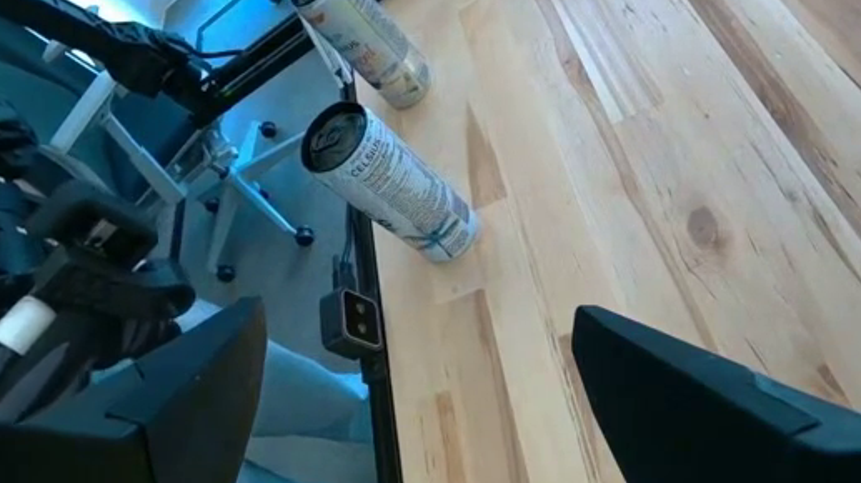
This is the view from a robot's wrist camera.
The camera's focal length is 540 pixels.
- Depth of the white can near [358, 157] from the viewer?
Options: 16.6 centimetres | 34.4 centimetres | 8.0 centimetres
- 34.4 centimetres
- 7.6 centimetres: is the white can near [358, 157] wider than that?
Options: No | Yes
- No
